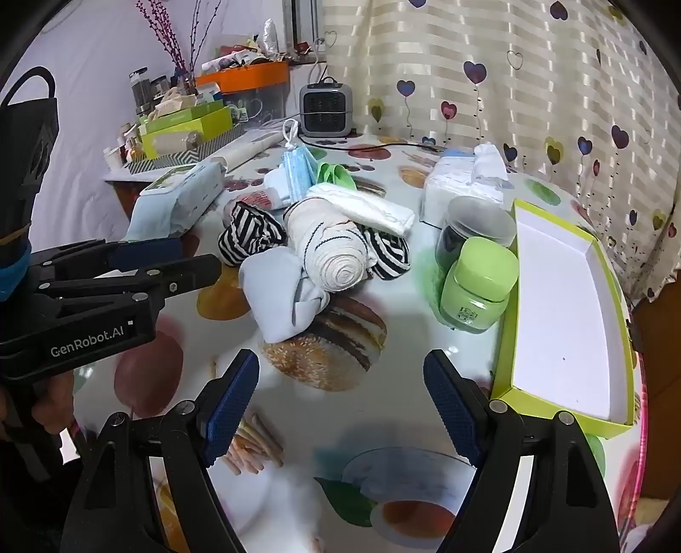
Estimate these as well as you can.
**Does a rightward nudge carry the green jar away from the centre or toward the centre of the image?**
away from the centre

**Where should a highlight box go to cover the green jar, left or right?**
right

